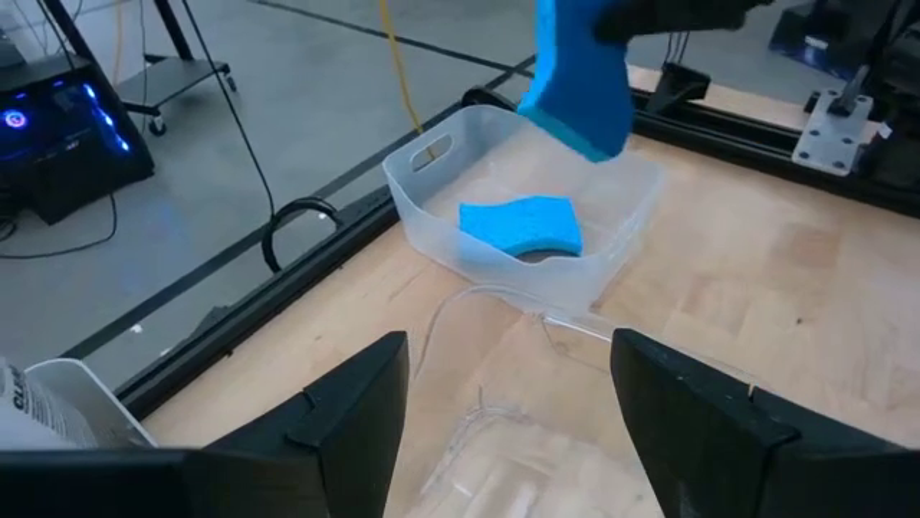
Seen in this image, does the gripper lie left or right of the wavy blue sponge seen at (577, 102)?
left
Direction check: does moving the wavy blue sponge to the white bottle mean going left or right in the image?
left
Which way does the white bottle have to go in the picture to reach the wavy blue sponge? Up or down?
up
